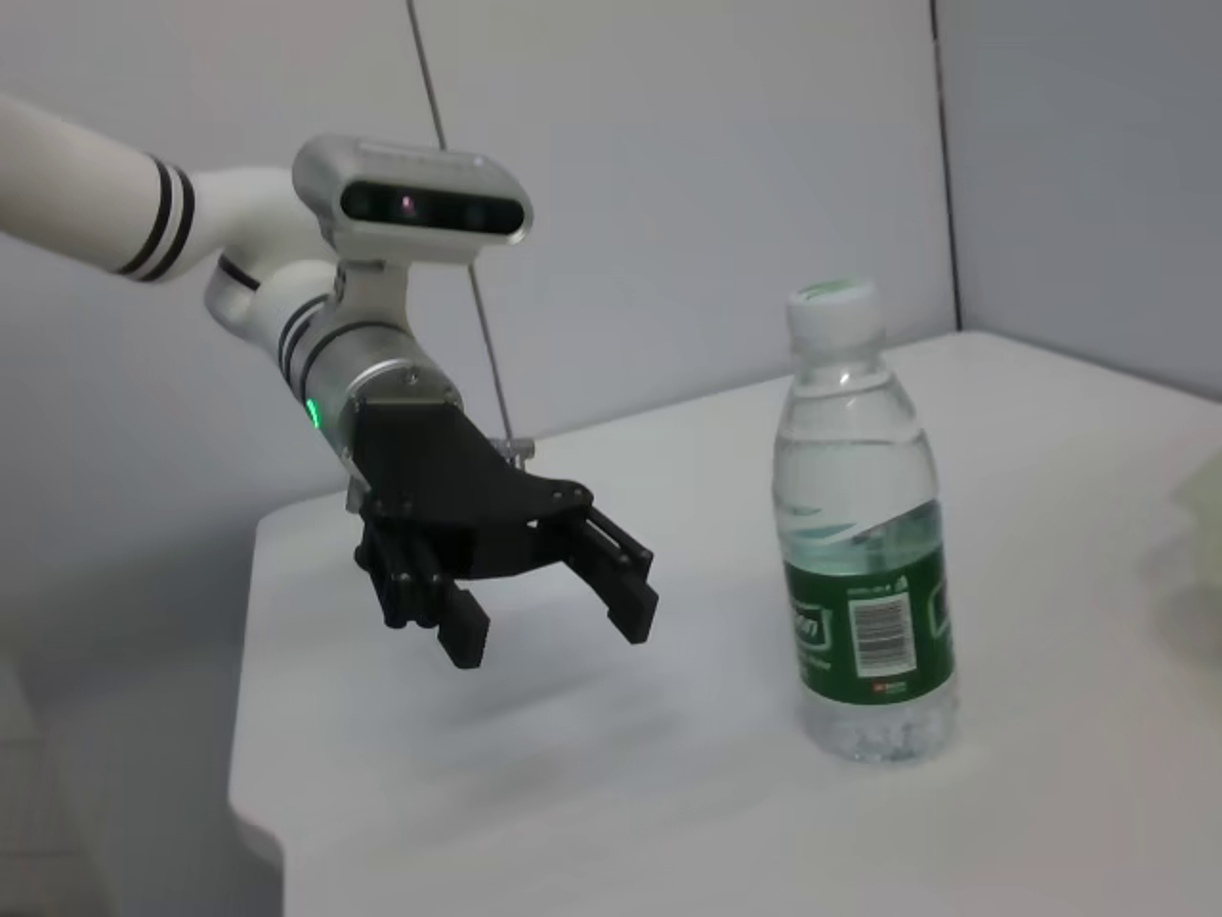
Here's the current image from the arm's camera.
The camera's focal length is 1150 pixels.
the bottle at column 854, row 478 aperture needed:
5.7 centimetres.
the bottle at column 854, row 478 distance to camera:
40.3 centimetres.
